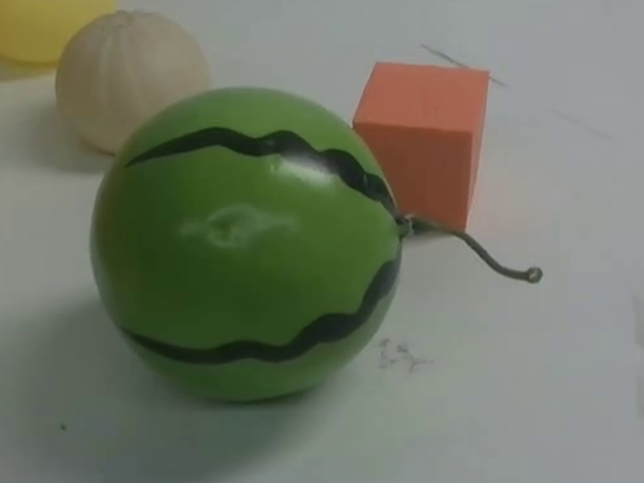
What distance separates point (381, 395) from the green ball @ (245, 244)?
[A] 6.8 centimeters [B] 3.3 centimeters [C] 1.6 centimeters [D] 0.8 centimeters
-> [A]
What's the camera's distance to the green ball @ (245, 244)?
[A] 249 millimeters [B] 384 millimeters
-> [A]
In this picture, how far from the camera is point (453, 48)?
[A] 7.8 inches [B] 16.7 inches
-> [B]
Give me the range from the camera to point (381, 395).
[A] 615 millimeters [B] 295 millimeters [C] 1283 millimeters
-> [B]
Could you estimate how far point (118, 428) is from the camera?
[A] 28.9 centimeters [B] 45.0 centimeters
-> [A]
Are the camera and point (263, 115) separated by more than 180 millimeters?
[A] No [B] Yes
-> [B]
